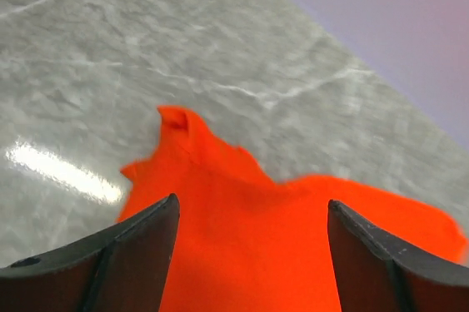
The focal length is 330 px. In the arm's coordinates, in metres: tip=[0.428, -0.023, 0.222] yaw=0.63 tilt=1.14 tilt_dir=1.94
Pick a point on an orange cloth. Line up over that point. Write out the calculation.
Orange cloth: pixel (251, 294)
Going straight down, the gripper lands at: (159, 217)
Gap right in the image: about 0.104 m
Gap up in the image: about -0.080 m
Image right, in the arm's axes = (cos(yaw), sin(yaw)) = (cos(0.63), sin(0.63)) = (0.808, 0.589)
Image up, in the arm's axes = (-sin(yaw), cos(yaw)) = (-0.589, 0.808)
Move = gap right * image right + gap up * image up = 0.104 * (0.808, 0.589) + (-0.080) * (-0.589, 0.808) = (0.131, -0.003) m
Target = tip + move = (0.428, -0.023) + (0.131, -0.003) = (0.559, -0.026) m
Distance to move = sqrt(0.131^2 + (-0.003)^2) = 0.131 m
Lined up to begin with (within 0.02 m)? 0.131 >= 0.02, so no
